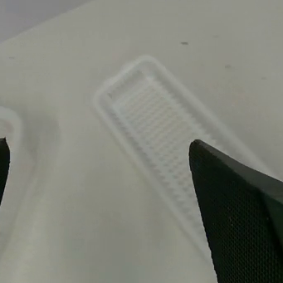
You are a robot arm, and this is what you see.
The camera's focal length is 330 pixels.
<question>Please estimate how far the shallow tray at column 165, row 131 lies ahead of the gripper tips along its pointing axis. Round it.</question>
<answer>About 16 cm along the axis.</answer>
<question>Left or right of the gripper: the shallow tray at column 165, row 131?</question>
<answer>Right, that's it.</answer>
